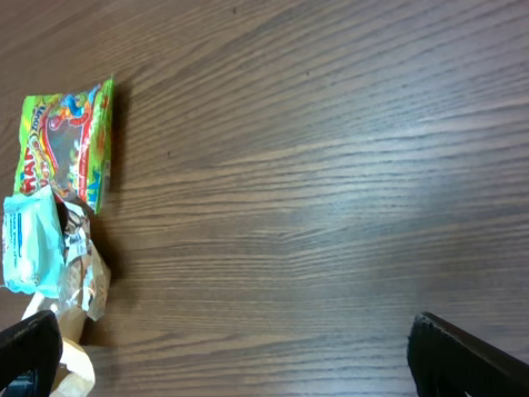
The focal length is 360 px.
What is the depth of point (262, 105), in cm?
32.5
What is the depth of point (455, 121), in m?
0.26
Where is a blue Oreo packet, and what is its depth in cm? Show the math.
Pixel: (33, 261)
Edge pixels: (33, 194), (33, 293)
Apparent span = 293 - 194 = 99 px
Physical span ≈ 11.5 cm
Depth = focal length * physical span / apparent span = 360 * 11.5 / 99 = 41.8 cm
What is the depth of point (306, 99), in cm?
30.8
